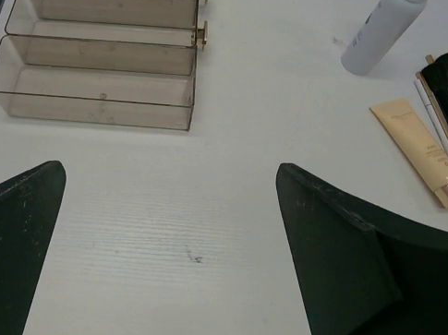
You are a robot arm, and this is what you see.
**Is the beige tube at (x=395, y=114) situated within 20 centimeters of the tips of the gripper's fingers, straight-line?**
no

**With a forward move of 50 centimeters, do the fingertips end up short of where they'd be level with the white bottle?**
no

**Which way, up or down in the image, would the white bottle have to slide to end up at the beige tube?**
down

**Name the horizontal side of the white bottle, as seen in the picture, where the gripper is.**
left

